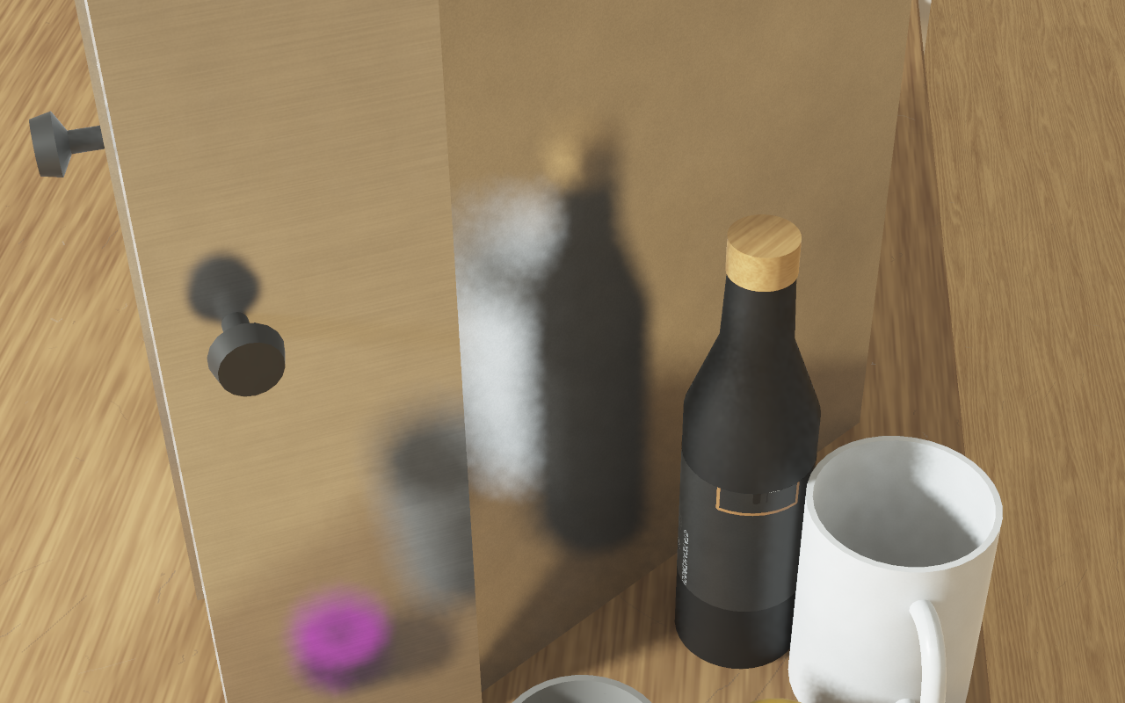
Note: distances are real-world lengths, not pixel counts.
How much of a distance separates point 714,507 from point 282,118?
28.6 centimetres

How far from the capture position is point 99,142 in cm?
75.2

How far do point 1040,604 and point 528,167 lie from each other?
1163 millimetres

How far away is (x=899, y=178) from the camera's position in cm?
117.5

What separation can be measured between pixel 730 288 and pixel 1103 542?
1149 mm

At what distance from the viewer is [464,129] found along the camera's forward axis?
2.169ft

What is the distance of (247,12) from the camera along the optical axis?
58.7 cm

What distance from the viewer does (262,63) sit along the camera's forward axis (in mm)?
600

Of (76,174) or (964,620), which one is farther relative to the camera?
(76,174)

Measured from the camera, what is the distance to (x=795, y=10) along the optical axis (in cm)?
77.1

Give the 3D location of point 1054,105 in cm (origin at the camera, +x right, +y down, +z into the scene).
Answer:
(64.5, -32.2, 239.0)

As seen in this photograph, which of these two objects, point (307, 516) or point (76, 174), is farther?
point (76, 174)

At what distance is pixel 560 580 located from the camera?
85.5cm

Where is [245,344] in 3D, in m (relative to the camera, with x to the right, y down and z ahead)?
(-0.110, -0.002, 0.632)

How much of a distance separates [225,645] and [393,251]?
20.0 cm

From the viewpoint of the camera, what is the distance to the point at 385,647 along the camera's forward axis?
31.26 inches

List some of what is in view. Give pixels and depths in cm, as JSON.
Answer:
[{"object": "bottle", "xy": [747, 460], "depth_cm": 77.6}]

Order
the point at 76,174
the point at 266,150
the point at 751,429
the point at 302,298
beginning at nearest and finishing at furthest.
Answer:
the point at 266,150
the point at 302,298
the point at 751,429
the point at 76,174
